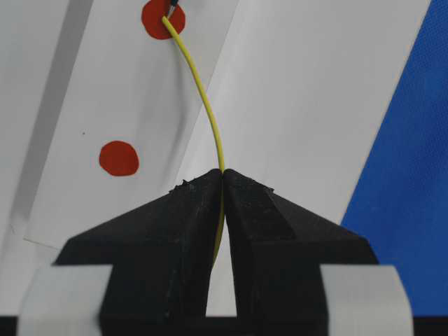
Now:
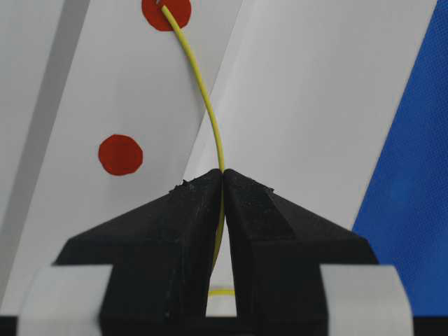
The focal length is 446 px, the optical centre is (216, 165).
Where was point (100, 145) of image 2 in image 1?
[143, 7]
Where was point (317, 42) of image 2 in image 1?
out of view
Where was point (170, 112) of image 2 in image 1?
out of view
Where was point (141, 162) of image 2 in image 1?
[182, 27]
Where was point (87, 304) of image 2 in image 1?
on the gripper
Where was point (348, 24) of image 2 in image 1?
out of view
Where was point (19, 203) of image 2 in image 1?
[61, 75]
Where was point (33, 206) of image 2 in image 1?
[78, 68]
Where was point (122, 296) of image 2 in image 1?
on the gripper
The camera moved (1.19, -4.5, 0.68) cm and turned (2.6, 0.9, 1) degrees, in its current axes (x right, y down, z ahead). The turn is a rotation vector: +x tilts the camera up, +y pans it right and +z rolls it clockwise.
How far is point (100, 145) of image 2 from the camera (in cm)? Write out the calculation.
In image 1: (143, 7)
Lens distortion: small
Corrected for the turn = (143, 7) rotated by (-2.6, -0.9, -1) degrees = (134, 30)
Disparity in y = 30 − 145 = -115 px
Pixels from centre = 30 − 165 = -135 px
Depth = (focal length × move down − pixels from centre × move ahead) / disparity = (446 × (-4.5) − (-135) × 0.68) / (-115) = (-2007 − (-91.8)) / (-115) = -1915.2 / (-115) = 16.7 cm
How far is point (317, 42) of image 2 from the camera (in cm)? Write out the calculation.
In image 1: out of view, so can't triangulate
Estimated depth ≈ 19.2 cm
